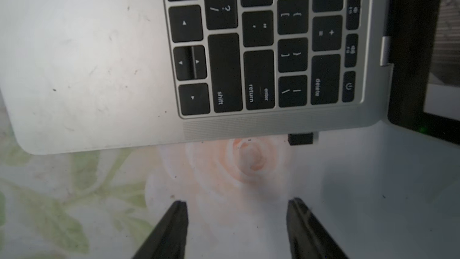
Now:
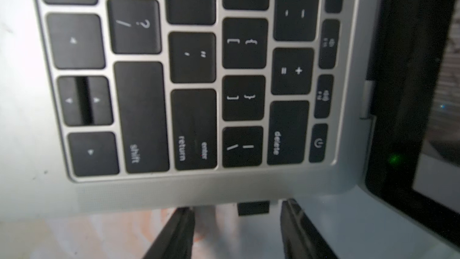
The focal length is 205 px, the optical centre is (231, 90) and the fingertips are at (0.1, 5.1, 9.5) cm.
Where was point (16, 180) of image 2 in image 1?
[148, 117]
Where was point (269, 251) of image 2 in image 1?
[313, 175]
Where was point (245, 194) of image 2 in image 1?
[295, 127]
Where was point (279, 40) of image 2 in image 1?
[316, 12]
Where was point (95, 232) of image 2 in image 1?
[188, 161]
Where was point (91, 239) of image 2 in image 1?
[186, 166]
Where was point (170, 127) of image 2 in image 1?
[243, 78]
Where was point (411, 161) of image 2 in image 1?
[421, 91]
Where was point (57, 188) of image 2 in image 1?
[172, 123]
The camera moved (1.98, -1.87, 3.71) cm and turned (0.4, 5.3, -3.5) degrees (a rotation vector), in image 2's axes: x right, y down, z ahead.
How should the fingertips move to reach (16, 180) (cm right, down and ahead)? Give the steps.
In image 1: (148, 117)
Lens distortion: small
Corrected for the turn = (148, 117) rotated by (-0.4, -5.3, 3.5) degrees = (123, 114)
Parallax in x = 123 - 16 = 107 px
Pixels from centre = 123 - 231 = -108 px
Depth = (focal length * move right - pixels from centre * move ahead) / parallax = (205 * 1.98 - (-108) * 3.71) / 107 = (405.9 - (-400.68)) / 107 = 806.58 / 107 = 7.5 cm
Right of the camera ~ -8.0 cm
Down from the camera ~ 3.1 cm
From the fingertips = (right, down, depth) - fingertips = (-8.0, 3.1, 7.5) - (0.1, 5.1, 9.5) = (-8.1, -2.0, -2.0) cm
Between the fingers? no
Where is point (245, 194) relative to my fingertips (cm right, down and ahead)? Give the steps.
In image 1: (295, 127)
Lens distortion: small
Corrected for the turn = (295, 127) rotated by (-0.4, -5.3, 3.5) degrees = (272, 131)
Parallax in y = 131 - 194 = -63 px
Pixels from centre = 131 - 90 = 41 px
Depth = (focal length * move down - pixels from centre * move ahead) / parallax = (205 * (-1.87) - 41 * 3.71) / (-63) = (-383.35 - 152.11) / (-63) = -535.46 / (-63) = 8.5 cm
Right of the camera ~ 0.6 cm
Down from the camera ~ 4.0 cm
From the fingertips = (right, down, depth) - fingertips = (0.6, 4.0, 8.5) - (0.1, 5.1, 9.5) = (0.5, -1.1, -1.0) cm
Between the fingers? maybe
